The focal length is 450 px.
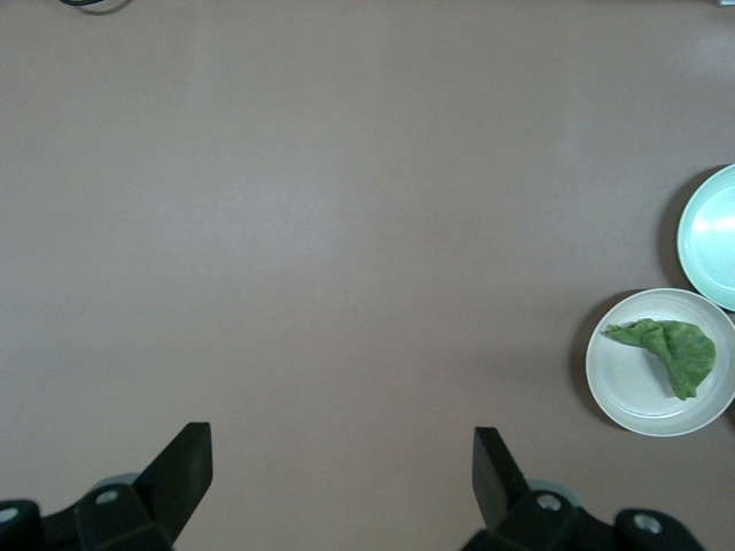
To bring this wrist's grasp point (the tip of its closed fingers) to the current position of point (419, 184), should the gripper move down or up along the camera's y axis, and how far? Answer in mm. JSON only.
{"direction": "up", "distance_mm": 195}

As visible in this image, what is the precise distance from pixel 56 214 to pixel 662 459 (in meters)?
0.940

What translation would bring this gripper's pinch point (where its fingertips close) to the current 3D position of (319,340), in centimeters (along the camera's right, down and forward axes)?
(-6.3, 2.4, 47.5)

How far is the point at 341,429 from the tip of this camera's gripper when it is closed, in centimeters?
50.5

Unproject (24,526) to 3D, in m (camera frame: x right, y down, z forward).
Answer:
(-0.078, 0.055, 0.100)

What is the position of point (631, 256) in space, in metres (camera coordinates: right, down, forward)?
(0.352, -0.032, 0.598)

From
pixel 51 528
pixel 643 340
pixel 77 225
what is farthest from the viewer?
pixel 77 225

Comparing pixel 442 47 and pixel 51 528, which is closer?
pixel 51 528

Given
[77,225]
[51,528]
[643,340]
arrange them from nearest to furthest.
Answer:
[51,528]
[643,340]
[77,225]

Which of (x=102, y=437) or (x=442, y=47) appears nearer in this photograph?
(x=442, y=47)

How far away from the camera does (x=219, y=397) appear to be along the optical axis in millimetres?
656

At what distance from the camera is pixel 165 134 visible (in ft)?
2.094

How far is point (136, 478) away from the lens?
0.387 feet

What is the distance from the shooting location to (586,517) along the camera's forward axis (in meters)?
0.106

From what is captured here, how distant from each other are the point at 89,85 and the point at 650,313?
2.799 ft

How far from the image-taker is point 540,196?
1.979ft

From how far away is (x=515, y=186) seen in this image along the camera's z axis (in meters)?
0.605

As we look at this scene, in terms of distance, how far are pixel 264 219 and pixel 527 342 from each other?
1.338 ft

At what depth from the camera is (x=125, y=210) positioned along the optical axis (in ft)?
2.133

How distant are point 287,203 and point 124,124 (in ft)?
0.880

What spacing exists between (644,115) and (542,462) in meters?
0.493

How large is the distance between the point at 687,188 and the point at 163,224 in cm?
72.7

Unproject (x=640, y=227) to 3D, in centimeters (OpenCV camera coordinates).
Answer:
(36.2, -7.1, 59.5)

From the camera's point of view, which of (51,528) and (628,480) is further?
(628,480)

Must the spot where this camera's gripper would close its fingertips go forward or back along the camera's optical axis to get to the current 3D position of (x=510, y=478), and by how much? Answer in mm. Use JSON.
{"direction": "back", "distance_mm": 47}

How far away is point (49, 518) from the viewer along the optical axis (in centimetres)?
10.9

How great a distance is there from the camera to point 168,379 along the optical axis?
66.1cm
